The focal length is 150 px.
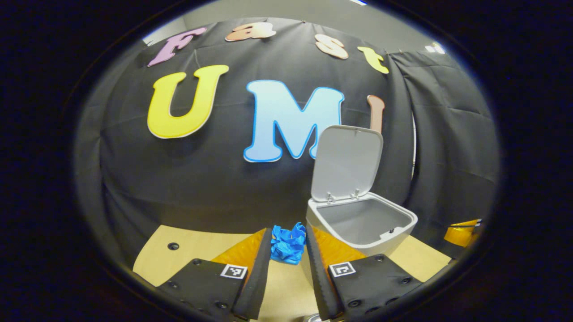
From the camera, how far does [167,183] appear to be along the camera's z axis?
0.404 meters

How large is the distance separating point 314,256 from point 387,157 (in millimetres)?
791

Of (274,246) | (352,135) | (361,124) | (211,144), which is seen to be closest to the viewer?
(274,246)

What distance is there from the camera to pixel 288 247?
120 mm

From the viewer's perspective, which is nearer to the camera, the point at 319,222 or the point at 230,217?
the point at 319,222

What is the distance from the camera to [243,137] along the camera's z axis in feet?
1.544

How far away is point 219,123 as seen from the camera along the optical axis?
1.438 ft

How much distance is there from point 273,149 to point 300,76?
0.371 meters

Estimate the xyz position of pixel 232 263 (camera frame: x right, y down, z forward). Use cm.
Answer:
(-3.6, 7.3, 6.8)

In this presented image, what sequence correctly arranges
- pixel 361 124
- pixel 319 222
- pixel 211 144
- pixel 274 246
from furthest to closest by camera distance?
pixel 361 124 → pixel 211 144 → pixel 319 222 → pixel 274 246

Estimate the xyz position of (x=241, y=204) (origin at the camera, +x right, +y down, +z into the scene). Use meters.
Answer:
(-0.170, 0.167, 0.503)

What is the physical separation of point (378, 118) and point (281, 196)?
658 mm

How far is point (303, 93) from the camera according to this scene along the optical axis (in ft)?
1.640

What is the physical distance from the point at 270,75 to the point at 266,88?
0.076 m

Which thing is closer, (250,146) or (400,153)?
(250,146)

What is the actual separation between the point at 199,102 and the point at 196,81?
0.127 meters

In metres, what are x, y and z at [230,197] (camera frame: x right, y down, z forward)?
(-0.205, 0.133, 0.487)

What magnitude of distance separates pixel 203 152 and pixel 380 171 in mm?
815

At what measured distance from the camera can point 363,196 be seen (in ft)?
1.328

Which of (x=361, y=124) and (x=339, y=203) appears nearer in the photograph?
(x=339, y=203)

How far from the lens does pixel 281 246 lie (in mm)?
120

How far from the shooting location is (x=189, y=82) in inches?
14.54

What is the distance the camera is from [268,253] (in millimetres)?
97
